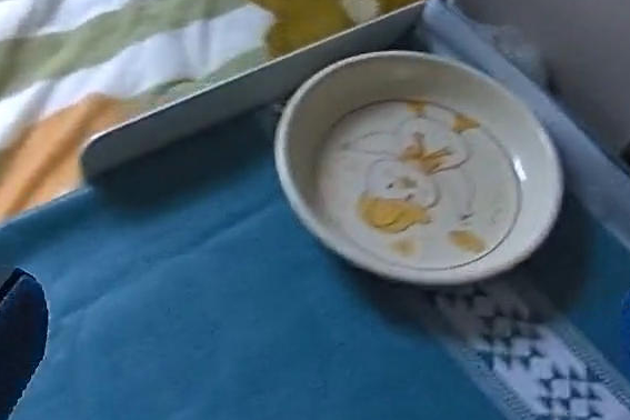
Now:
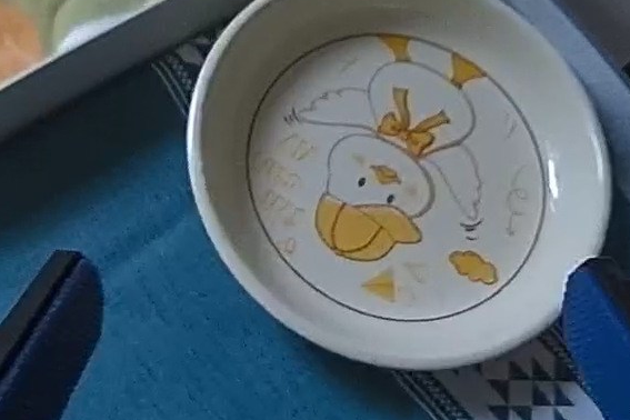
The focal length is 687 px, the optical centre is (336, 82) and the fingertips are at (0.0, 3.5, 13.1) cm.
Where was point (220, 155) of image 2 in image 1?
[299, 164]
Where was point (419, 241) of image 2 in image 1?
[429, 222]
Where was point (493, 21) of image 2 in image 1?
[481, 89]
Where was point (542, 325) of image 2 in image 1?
[512, 271]
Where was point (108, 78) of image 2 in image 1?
[224, 119]
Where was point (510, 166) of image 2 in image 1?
[494, 181]
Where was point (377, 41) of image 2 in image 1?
[403, 104]
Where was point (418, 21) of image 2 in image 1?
[430, 91]
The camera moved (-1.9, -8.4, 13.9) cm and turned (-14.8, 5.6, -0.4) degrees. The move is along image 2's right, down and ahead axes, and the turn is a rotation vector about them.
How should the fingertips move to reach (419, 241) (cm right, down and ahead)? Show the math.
Match in image 1: (429, 222)
Lens distortion: small
Without the rotation = (429, 222) rotated by (14.8, -5.6, 0.4) degrees = (360, 42)
Disparity in y = 42 - 241 = -199 px
Pixels from centre = 42 - 82 = -40 px
Depth = (focal length * move down - pixels from centre * move ahead) / disparity = (687 * (-8.4) - (-40) * 13.9) / (-199) = (-5770.8 - (-556)) / (-199) = -5214.8 / (-199) = 26.2 cm
Right of the camera: about 3.3 cm
Down from the camera: about 6.2 cm
From the fingertips = (right, down, depth) - fingertips = (3.3, 6.2, 26.2) - (0.0, 3.5, 13.1) = (3.3, 2.7, 13.1) cm
Between the fingers? no
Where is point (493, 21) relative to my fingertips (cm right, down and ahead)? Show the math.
Match in image 1: (481, 89)
Lens distortion: small
Without the rotation = (481, 89) rotated by (14.8, -5.6, 0.4) degrees = (416, -90)
Disparity in y = -90 - 21 = -111 px
Pixels from centre = -90 - 82 = -172 px
Depth = (focal length * move down - pixels from centre * move ahead) / disparity = (687 * (-8.4) - (-172) * 13.9) / (-111) = (-5770.8 - (-2390.8)) / (-111) = -3380 / (-111) = 30.5 cm
Right of the camera: about 7.2 cm
Down from the camera: about -2.8 cm
From the fingertips = (right, down, depth) - fingertips = (7.2, -2.8, 30.5) - (0.0, 3.5, 13.1) = (7.2, -6.3, 17.4) cm
Between the fingers? no
